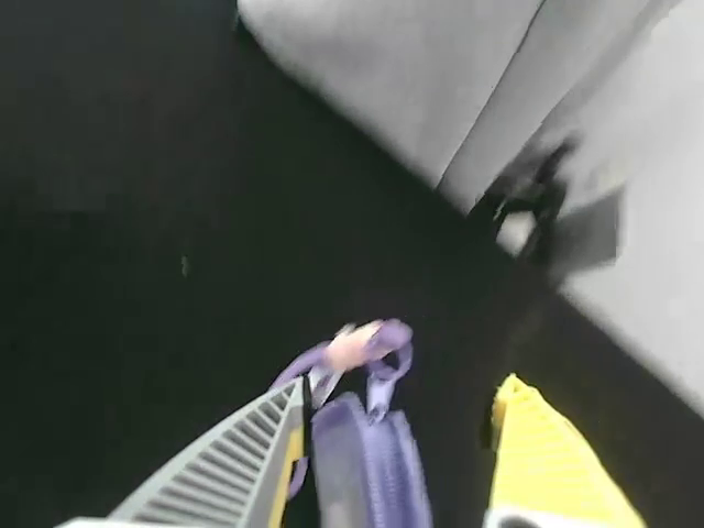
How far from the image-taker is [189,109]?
295 millimetres

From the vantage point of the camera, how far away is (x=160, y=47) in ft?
0.974

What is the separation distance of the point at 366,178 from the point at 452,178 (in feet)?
0.268

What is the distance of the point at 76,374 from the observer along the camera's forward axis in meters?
0.232

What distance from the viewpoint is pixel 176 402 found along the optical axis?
24.9 centimetres

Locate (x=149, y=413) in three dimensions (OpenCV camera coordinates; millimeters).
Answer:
(-92, 74, 242)

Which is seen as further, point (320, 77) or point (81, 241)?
point (320, 77)

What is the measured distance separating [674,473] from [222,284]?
1.349 feet

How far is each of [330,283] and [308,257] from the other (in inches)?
0.82

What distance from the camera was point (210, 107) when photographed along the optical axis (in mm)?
303

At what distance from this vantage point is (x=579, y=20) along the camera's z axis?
1.011 feet

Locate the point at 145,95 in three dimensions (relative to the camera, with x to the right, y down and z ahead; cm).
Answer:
(-11.0, -9.3, 28.5)

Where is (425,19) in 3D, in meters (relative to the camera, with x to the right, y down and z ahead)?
(0.054, -0.153, 0.320)

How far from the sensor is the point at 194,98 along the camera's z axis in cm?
29.8

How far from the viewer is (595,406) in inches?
15.52

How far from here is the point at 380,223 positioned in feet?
1.116

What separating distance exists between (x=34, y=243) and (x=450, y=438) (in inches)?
10.28

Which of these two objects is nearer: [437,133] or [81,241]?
[81,241]

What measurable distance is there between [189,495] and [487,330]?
1.024 feet

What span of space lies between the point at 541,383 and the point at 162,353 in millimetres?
271
